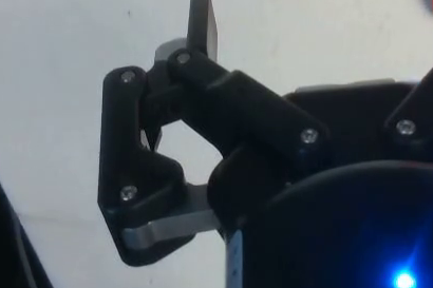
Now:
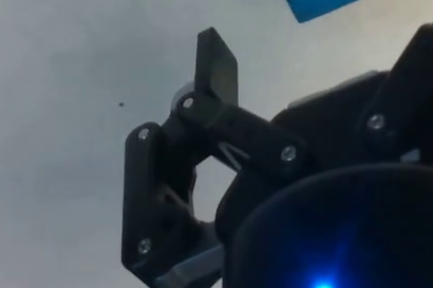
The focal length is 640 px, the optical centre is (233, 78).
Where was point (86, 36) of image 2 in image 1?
out of view
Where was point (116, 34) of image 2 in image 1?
out of view
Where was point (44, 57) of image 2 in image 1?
out of view
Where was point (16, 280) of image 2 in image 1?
out of view
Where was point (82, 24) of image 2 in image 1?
out of view
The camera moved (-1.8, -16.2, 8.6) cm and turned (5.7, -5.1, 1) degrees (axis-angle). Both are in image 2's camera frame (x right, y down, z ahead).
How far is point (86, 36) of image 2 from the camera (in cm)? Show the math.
Match in image 1: out of view, so can't triangulate
Depth by eye ≈ 35.8 cm
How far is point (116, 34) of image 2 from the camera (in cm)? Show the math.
Match in image 1: out of view, so can't triangulate
Depth by eye ≈ 35.7 cm
